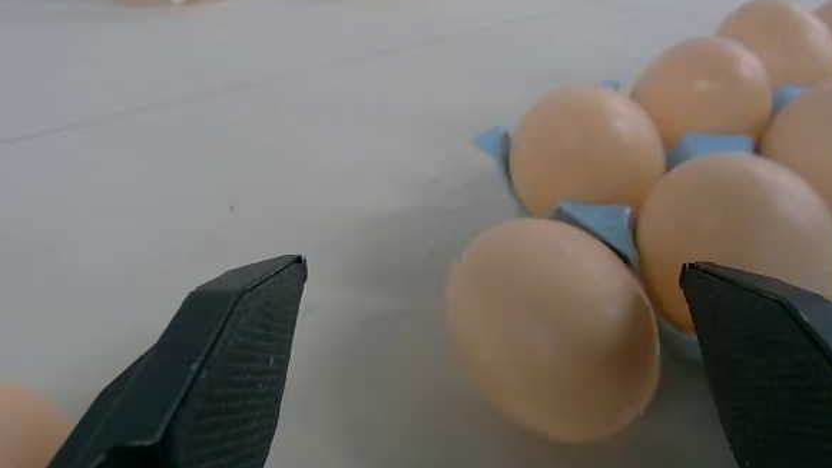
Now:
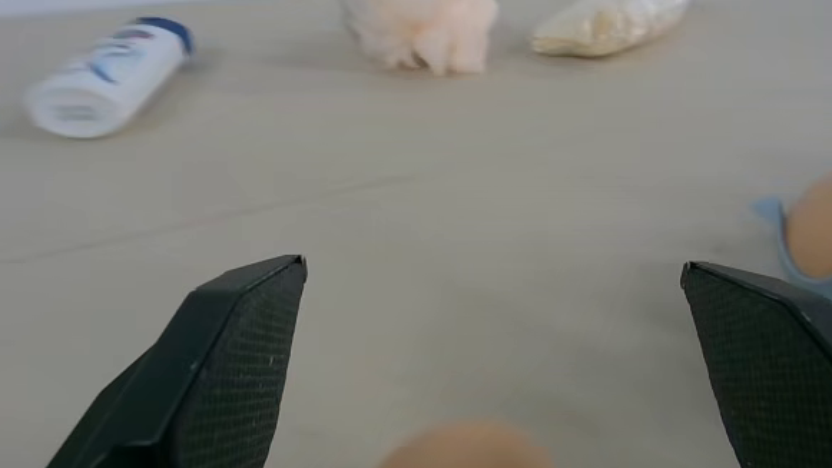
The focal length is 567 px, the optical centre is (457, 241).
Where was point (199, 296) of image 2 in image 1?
on the gripper
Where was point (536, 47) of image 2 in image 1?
out of view
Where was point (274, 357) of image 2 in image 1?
on the gripper
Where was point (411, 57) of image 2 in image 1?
out of view
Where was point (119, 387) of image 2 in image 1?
on the gripper
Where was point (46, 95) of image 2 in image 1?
out of view
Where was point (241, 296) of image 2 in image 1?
on the gripper
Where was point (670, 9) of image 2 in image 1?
out of view
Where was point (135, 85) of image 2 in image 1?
out of view
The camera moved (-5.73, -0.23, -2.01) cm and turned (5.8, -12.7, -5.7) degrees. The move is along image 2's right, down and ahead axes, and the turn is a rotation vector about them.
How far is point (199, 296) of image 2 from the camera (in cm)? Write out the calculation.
Match in image 1: it moves with the camera, so can't triangulate
Depth by eye ≈ 7.5 cm
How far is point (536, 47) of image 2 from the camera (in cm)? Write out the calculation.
Match in image 1: out of view, so can't triangulate
Depth by eye ≈ 39.5 cm
